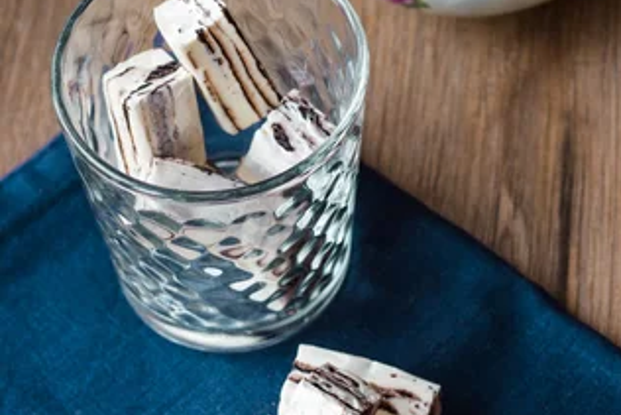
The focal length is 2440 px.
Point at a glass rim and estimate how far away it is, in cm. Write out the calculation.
Position in the image: (240, 189)
Endpoints: (56, 107), (366, 48)
Size in the image = √((366 − 56)² + (107 − 48)²) = 316 px
Real size ≈ 8.7 cm
Depth = focal length × real size / size in the image = 2440 × 8.7 / 316 = 67.2 cm
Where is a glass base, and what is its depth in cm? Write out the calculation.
Position in the image: (236, 337)
Endpoints: (156, 333), (327, 307)
Size in the image = √((327 − 156)² + (333 − 307)²) = 173 px
Real size ≈ 5.2 cm
Depth = focal length × real size / size in the image = 2440 × 5.2 / 173 = 73.3 cm
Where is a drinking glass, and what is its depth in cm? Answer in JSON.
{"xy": [238, 227], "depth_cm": 69.0}
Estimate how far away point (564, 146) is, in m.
0.774
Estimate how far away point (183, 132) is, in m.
0.706
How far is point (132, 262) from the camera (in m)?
0.715
